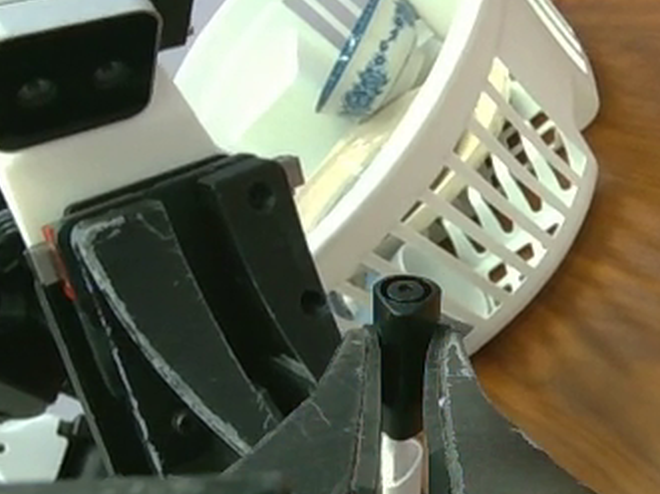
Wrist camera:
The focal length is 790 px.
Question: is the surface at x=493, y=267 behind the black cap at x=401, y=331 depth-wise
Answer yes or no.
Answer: yes

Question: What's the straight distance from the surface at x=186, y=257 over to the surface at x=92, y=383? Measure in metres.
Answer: 0.044

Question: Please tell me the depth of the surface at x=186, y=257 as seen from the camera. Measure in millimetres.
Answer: 215

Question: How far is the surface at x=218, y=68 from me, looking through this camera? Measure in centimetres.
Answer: 71.8

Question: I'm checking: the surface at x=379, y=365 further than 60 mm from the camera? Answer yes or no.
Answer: yes

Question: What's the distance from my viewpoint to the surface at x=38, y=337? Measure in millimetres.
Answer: 315

